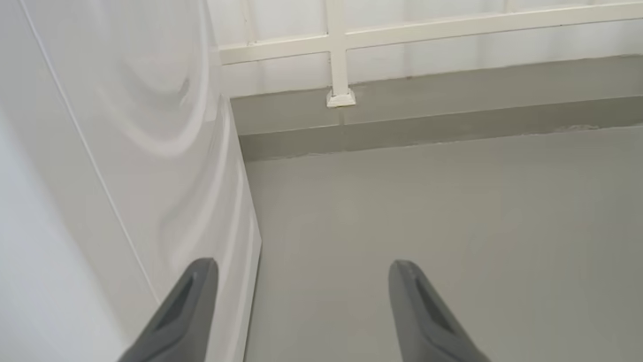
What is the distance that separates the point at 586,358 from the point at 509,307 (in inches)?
4.53

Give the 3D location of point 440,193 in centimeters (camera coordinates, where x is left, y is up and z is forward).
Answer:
(-24.3, -2.9, 91.6)

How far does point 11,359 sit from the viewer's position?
287 mm

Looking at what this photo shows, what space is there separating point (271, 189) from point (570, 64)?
0.847 meters

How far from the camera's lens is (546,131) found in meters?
1.056

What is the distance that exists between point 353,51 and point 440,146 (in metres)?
0.343

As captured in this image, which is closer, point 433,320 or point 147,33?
point 433,320

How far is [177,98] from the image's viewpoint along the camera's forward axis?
44.1 centimetres

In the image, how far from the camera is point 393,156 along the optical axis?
108.8 cm

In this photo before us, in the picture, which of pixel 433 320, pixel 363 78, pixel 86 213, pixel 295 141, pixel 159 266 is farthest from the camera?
pixel 363 78

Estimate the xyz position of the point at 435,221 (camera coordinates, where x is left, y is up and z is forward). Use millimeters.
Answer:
(-214, -80, 829)

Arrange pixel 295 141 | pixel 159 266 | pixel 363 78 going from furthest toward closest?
pixel 363 78, pixel 295 141, pixel 159 266

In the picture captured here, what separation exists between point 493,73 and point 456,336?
4.114ft

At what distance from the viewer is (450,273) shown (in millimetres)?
702

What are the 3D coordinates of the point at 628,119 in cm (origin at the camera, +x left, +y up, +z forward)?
(-68.3, 13.5, 102.5)

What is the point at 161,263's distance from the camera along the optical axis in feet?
1.158

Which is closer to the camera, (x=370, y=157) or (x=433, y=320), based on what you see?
(x=433, y=320)

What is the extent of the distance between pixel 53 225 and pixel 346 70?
975 millimetres

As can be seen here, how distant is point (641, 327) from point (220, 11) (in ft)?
3.406

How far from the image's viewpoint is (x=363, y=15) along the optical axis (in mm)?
1113

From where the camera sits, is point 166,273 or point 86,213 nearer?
point 86,213

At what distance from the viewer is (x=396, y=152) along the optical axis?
3.609 ft

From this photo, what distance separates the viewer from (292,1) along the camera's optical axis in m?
1.091
